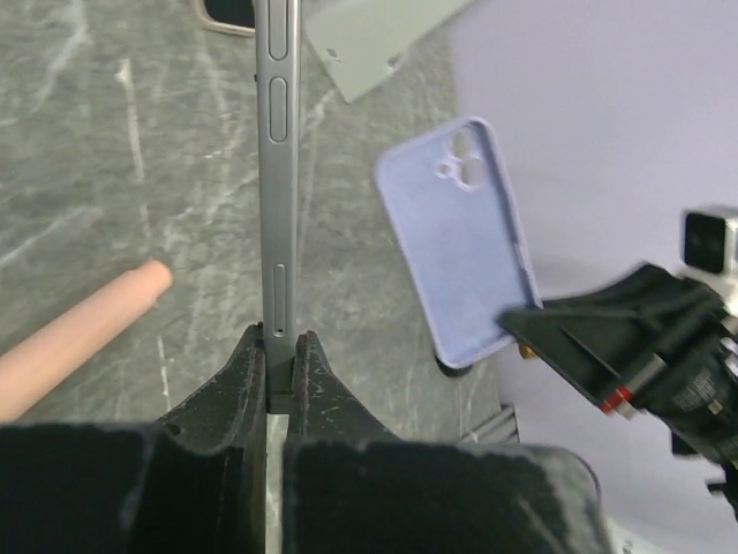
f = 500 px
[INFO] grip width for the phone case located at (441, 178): 0.072 m
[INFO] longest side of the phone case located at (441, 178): 0.147 m
